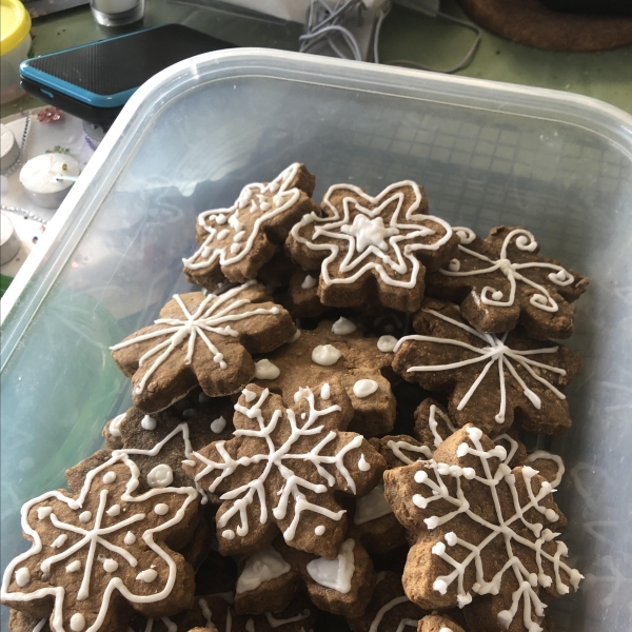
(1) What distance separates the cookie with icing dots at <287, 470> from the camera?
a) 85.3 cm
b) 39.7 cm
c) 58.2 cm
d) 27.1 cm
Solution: b)
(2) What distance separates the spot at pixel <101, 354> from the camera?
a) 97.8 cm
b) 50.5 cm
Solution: b)
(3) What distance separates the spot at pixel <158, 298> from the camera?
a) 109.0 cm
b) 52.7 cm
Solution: b)
